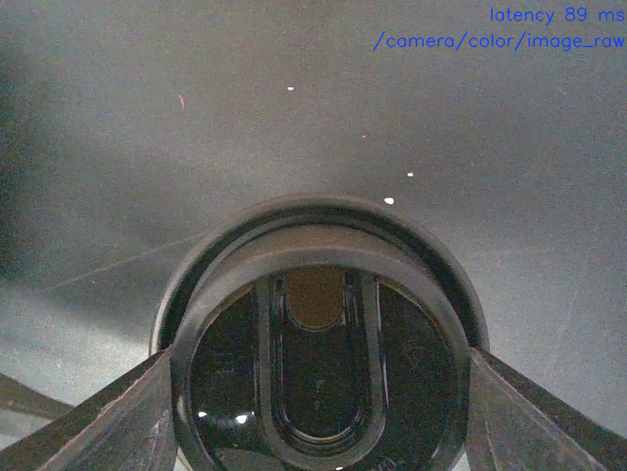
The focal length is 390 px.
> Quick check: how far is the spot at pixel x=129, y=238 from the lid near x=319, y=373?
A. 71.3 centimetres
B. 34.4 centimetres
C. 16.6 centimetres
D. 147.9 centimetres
C
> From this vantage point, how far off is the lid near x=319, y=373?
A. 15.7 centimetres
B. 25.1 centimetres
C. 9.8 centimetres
C
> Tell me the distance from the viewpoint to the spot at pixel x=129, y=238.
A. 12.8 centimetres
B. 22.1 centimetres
B
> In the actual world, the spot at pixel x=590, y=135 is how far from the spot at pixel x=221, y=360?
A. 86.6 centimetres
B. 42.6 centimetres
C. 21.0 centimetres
C
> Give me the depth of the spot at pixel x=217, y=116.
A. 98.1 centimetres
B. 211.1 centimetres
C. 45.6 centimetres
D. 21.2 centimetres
D
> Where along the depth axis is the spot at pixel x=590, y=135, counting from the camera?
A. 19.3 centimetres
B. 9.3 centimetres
A
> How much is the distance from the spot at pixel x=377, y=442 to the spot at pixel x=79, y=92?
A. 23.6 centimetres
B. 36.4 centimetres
A
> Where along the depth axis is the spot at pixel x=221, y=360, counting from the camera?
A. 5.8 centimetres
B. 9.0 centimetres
B
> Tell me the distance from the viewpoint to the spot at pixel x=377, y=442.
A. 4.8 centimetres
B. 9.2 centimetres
B
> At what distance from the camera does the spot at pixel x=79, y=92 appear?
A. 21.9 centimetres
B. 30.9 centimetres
A
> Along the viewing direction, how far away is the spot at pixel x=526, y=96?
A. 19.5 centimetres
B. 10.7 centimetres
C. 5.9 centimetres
A
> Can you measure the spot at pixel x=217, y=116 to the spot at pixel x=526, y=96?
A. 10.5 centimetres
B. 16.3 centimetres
B
